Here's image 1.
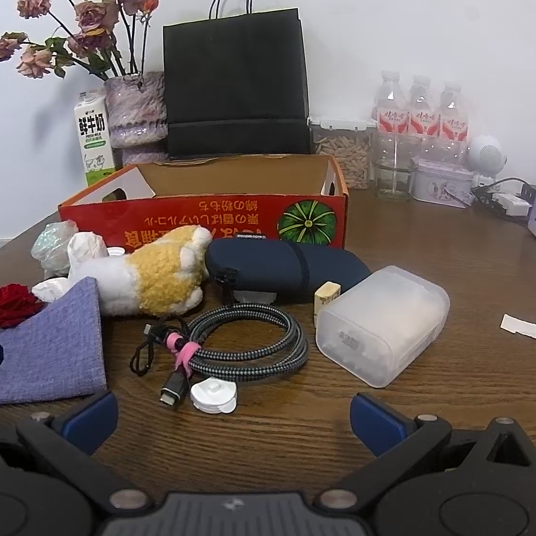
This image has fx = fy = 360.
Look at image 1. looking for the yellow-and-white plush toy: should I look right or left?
left
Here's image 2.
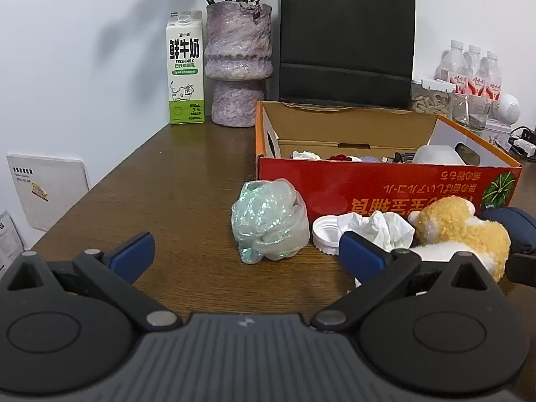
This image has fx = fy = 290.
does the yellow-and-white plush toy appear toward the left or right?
right
